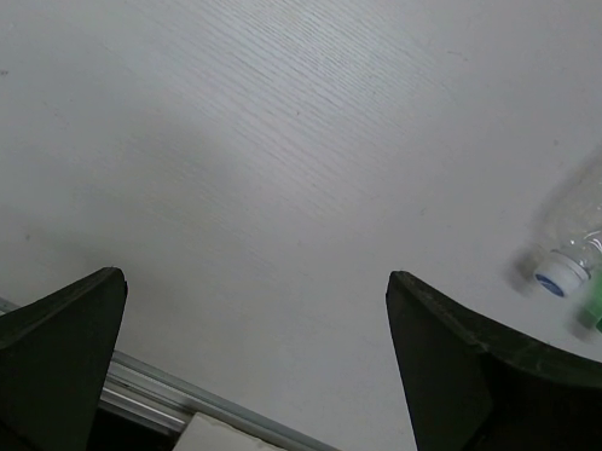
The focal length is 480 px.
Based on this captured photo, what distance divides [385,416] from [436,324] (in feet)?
1.063

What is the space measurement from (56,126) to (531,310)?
393mm

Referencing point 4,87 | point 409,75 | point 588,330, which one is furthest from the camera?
point 588,330

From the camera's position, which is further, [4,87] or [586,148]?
[586,148]

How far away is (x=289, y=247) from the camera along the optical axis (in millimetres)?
346

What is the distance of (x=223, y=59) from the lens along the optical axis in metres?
0.308

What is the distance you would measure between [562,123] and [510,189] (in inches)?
2.52

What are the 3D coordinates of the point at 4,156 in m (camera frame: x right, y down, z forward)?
(-0.188, -0.044, 0.287)

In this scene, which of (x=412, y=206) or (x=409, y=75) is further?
(x=412, y=206)

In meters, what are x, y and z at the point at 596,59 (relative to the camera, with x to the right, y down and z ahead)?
(0.225, -0.127, 0.375)

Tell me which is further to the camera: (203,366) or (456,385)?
(203,366)

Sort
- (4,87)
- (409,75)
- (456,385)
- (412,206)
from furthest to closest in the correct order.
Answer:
(412,206) > (409,75) > (4,87) > (456,385)

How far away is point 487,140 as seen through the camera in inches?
14.44

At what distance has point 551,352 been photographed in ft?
0.279

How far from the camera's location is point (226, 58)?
0.308 m

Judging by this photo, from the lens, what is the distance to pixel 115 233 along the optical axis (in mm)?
314

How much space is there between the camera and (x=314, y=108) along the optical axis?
0.329 metres

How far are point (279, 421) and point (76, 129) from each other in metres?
0.264

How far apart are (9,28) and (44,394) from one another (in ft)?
0.871

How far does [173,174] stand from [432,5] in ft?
0.701

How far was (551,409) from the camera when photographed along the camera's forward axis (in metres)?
0.064

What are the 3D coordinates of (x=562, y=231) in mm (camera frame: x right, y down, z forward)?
(207, 5, 388)

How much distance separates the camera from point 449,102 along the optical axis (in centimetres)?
35.2
